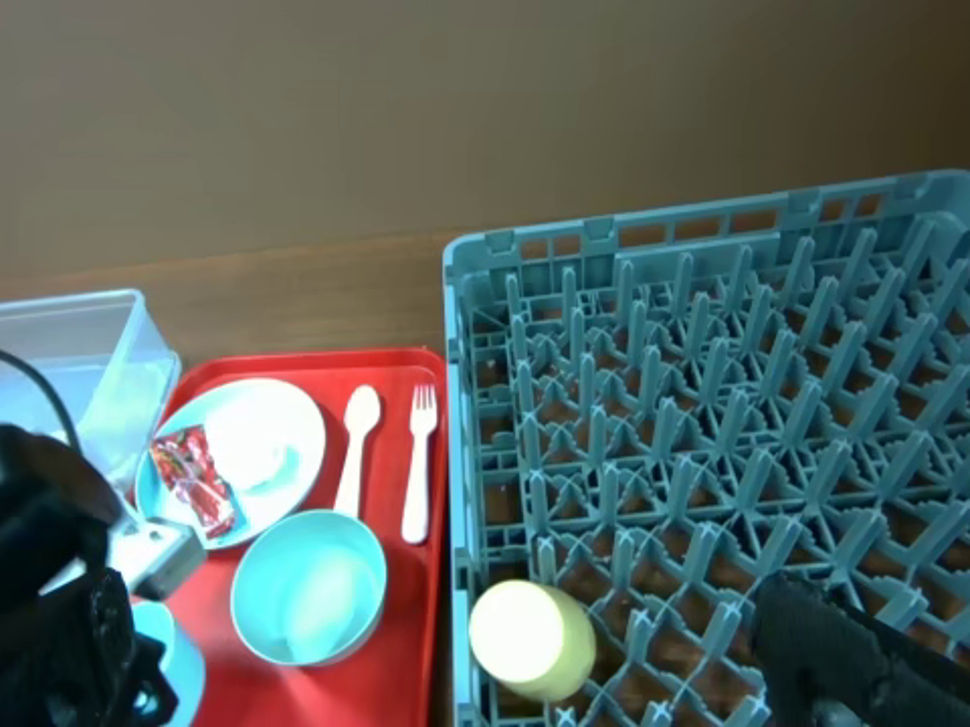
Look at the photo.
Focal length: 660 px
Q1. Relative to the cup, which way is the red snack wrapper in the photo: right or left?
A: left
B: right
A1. A: left

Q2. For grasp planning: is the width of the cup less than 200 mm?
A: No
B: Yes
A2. B: Yes

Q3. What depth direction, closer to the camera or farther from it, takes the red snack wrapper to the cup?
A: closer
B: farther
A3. A: closer

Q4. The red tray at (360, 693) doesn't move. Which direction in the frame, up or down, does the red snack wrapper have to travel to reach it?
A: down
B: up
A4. A: down

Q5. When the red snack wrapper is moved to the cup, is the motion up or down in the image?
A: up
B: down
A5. B: down

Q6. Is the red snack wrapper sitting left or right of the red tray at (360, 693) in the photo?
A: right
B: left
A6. B: left

